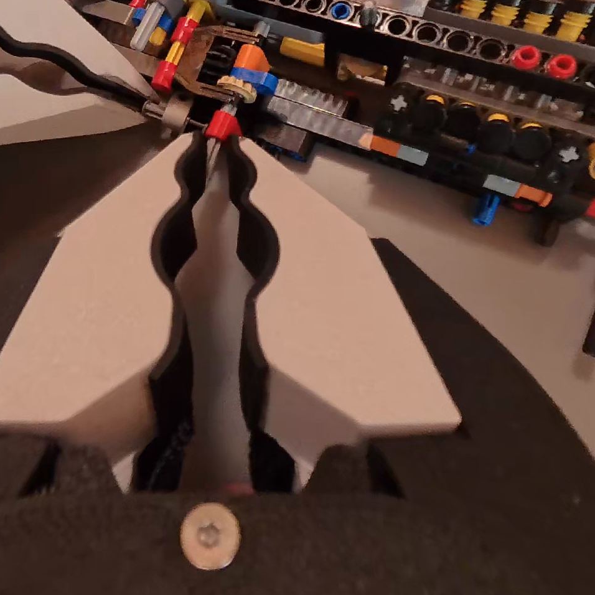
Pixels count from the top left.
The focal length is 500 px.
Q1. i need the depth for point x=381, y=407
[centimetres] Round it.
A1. 7 centimetres

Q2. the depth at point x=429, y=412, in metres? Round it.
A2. 0.07 metres

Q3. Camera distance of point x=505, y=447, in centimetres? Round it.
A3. 7 centimetres

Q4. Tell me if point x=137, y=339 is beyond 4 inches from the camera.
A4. no

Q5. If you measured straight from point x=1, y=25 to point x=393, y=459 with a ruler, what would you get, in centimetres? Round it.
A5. 14 centimetres

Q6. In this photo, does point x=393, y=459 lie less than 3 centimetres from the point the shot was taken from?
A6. no

